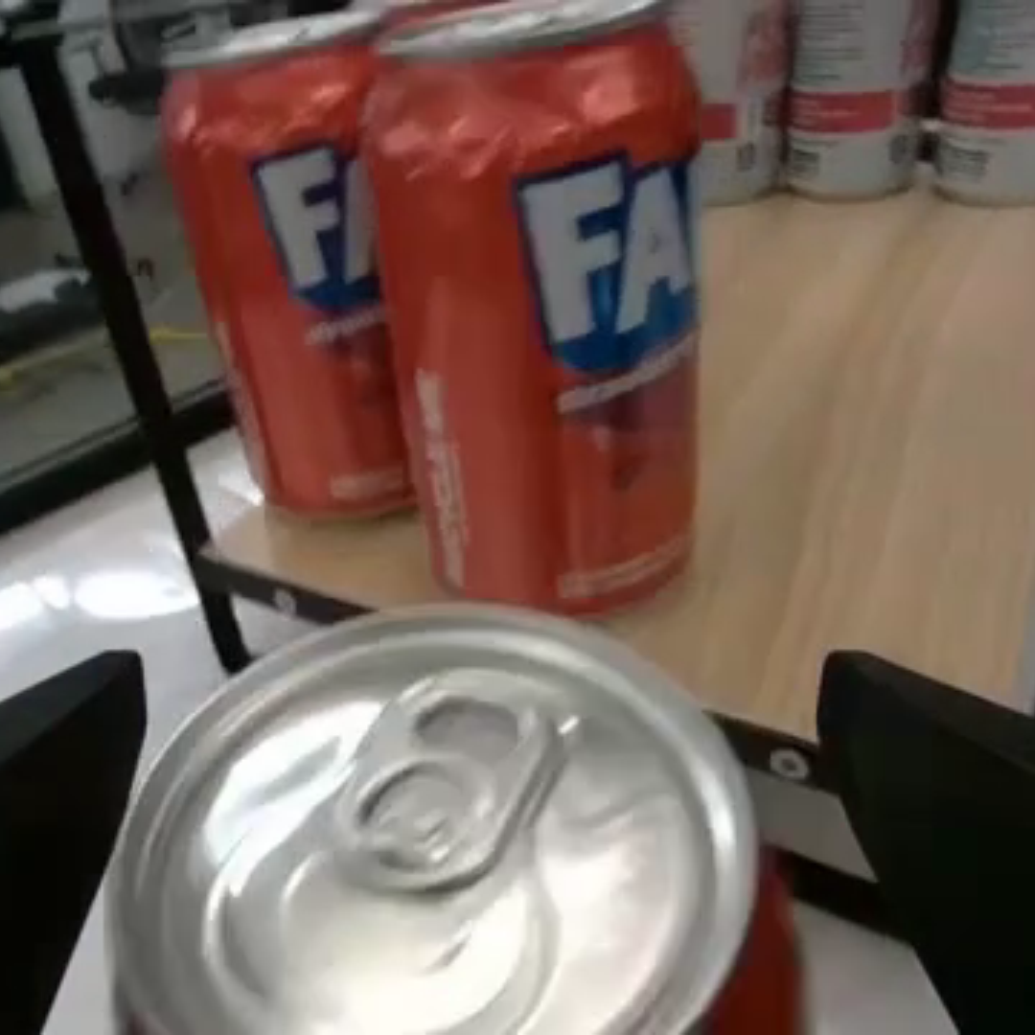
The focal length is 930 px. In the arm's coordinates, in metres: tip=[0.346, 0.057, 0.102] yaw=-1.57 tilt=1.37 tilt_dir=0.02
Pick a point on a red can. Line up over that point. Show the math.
Red can: at (530, 145)
Going straight down, the gripper lands at: (473, 690)
Error right in the picture: about 0.019 m
Error up in the picture: about 0.079 m
Picture right, in the arm's axes = (cos(yaw), sin(yaw)) = (cos(-1.57), sin(-1.57)) = (0.001, -1.000)
Picture up, in the arm's axes = (-sin(yaw), cos(yaw)) = (1.000, 0.001)
Move = error right * picture right + error up * picture up = 0.019 * (0.001, -1.000) + 0.079 * (1.000, 0.001) = (0.079, -0.019) m
Target = tip + move = (0.346, 0.057) + (0.079, -0.019) = (0.425, 0.038) m
Distance to move = sqrt(0.079^2 + (-0.019)^2) = 0.081 m
Lined up to begin with (within 0.02 m)? 0.081 >= 0.02, so no
